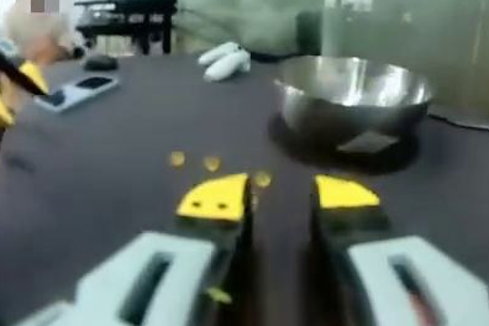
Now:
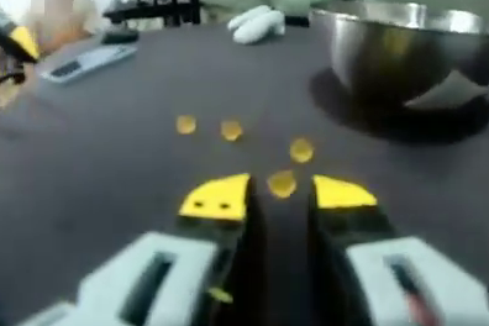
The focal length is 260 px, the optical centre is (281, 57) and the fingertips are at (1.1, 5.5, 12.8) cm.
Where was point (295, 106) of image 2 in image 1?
[257, 143]
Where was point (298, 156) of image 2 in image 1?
[259, 182]
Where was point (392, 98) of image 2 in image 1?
[327, 144]
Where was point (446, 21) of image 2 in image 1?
[382, 80]
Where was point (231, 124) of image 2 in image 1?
[212, 158]
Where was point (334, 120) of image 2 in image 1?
[287, 154]
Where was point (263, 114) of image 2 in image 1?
[231, 148]
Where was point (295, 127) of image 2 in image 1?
[257, 160]
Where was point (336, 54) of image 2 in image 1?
[286, 111]
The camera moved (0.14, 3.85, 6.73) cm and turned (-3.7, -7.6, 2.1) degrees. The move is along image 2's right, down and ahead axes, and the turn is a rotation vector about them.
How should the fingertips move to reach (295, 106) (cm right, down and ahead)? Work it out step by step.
In image 1: (257, 143)
Lens distortion: too large to triangulate
Estimated depth ≈ 23.6 cm
Right of the camera ≈ 1.3 cm
Down from the camera ≈ 4.6 cm
Offset = (right, down, depth) - fingertips = (1.3, 4.6, 23.6) - (1.1, 5.5, 12.8) = (0.2, -0.9, 10.8) cm
Between the fingers? no
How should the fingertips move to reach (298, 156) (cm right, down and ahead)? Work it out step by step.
In image 1: (259, 182)
Lens distortion: too large to triangulate
Estimated depth ≈ 16.4 cm
Right of the camera ≈ 1.1 cm
Down from the camera ≈ 6.7 cm
Offset = (right, down, depth) - fingertips = (1.1, 6.7, 16.4) - (1.1, 5.5, 12.8) = (0.0, 1.2, 3.6) cm
Between the fingers? no
